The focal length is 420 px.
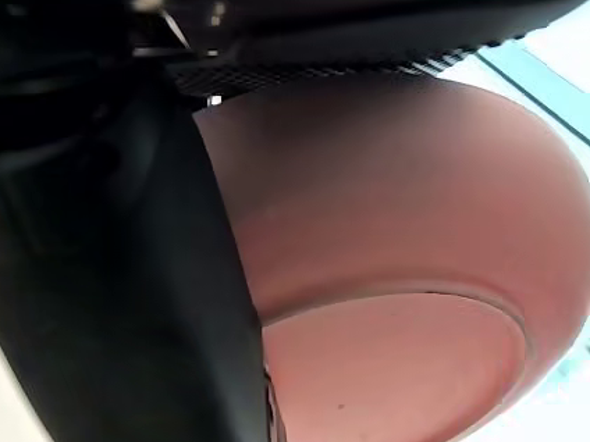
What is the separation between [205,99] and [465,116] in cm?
5.6

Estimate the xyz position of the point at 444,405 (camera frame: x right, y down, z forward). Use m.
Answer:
(0.044, 0.055, 0.126)

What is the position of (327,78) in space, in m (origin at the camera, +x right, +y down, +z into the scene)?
(0.007, -0.029, 0.086)

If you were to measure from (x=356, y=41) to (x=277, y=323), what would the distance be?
0.183ft

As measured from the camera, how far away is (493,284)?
97mm

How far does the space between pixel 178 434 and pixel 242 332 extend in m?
0.017

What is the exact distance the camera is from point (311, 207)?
3.23 inches

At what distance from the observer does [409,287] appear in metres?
0.088

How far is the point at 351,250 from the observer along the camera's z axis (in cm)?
8.4

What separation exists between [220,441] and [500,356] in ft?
0.273

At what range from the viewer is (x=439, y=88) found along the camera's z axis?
88 mm

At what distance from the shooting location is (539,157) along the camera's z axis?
0.314 ft

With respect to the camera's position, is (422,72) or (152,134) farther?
(422,72)

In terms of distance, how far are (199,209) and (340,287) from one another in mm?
36

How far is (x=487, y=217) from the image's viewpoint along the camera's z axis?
0.092 m

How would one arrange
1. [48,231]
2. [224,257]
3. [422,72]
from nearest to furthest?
[48,231], [224,257], [422,72]

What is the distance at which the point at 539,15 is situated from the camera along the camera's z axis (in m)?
0.062

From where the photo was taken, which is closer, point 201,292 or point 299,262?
point 201,292

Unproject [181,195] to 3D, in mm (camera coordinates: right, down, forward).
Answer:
(-16, -4, 57)

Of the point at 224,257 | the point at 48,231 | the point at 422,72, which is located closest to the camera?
the point at 48,231

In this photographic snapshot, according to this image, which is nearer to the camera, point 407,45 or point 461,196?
point 407,45

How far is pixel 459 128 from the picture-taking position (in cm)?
8.8

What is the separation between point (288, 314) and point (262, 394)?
0.052 ft
